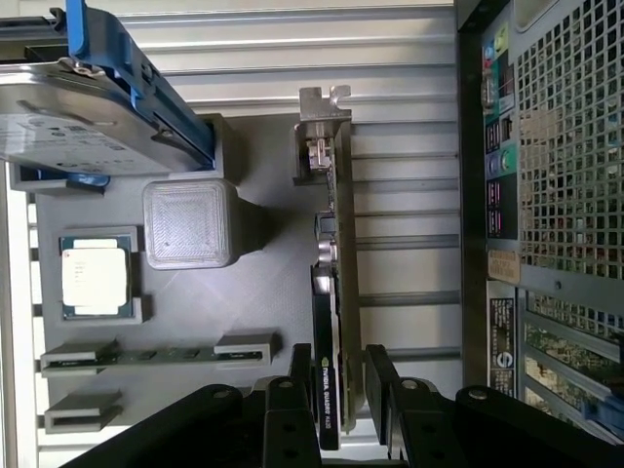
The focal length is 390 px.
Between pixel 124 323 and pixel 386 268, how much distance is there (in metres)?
0.178

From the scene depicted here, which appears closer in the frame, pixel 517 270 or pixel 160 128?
pixel 160 128

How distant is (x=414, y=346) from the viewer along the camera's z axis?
26.7 centimetres

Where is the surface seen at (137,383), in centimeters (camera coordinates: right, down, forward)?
(-12.0, 10.0, 26.3)

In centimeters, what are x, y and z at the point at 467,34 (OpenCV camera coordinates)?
(9.8, -12.9, 24.2)

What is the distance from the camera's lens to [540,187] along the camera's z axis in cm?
18.6

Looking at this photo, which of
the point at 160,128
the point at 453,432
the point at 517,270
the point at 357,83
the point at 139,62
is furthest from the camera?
the point at 357,83

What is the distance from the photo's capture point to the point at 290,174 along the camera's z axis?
0.259 metres

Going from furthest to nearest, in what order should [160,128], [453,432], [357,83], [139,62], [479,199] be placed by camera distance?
[357,83]
[479,199]
[160,128]
[139,62]
[453,432]

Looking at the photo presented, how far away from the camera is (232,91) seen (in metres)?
0.265

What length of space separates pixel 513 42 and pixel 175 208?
196 millimetres

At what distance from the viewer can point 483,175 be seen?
242mm

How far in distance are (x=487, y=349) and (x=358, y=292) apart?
9.1 centimetres

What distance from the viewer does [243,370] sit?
26.1 centimetres

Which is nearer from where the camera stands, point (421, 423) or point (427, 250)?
point (421, 423)

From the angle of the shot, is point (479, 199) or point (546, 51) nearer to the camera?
point (546, 51)

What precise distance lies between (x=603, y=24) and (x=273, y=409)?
17.6 centimetres

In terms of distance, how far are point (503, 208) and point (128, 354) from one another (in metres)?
0.254

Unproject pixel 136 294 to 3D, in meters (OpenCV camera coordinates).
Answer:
(-0.119, 0.038, 0.259)

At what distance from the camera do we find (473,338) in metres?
0.250

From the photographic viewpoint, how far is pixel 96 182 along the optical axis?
0.252m

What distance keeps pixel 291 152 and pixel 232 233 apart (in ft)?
0.476

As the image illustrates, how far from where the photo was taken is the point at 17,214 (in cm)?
26.7
